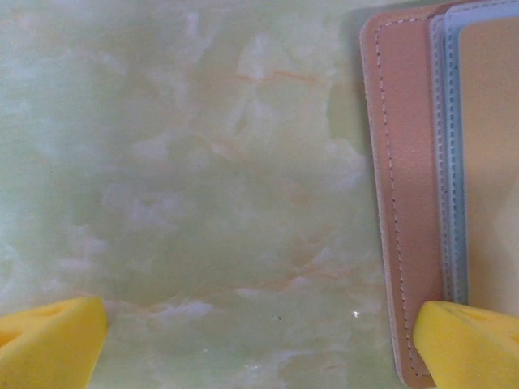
**Question:** offset fingertips→the wallet at [440, 66], gripper frame, all three axes
In centimeters, please. No need to be exact. Count right and up and forward as positive.
**Answer:** [5, 6, 2]

